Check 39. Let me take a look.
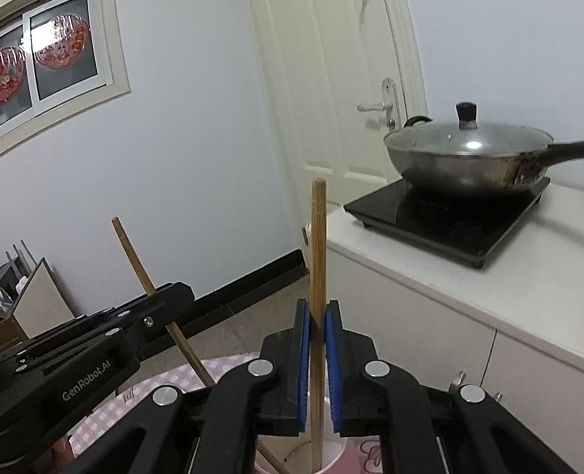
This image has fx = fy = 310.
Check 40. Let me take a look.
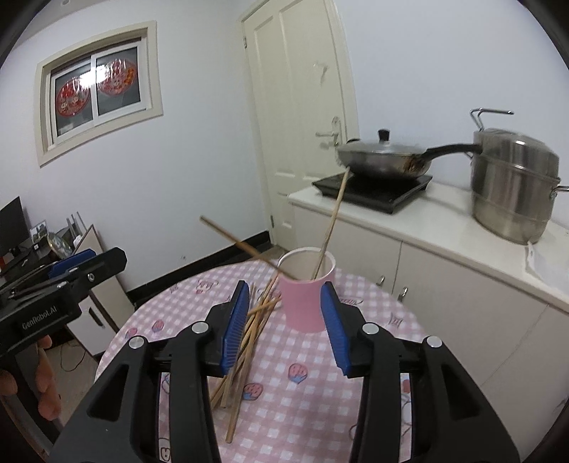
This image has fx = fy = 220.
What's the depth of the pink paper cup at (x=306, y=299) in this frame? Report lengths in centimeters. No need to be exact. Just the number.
28
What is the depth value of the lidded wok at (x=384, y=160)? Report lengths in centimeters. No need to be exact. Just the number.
50
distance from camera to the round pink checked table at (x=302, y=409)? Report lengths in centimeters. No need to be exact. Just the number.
20
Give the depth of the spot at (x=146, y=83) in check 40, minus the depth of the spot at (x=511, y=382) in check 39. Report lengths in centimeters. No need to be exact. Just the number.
81
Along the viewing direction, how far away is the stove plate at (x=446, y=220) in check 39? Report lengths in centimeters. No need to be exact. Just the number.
42
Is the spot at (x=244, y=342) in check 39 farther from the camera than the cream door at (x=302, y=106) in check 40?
yes
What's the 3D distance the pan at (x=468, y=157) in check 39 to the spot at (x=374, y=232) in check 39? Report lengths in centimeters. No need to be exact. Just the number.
22
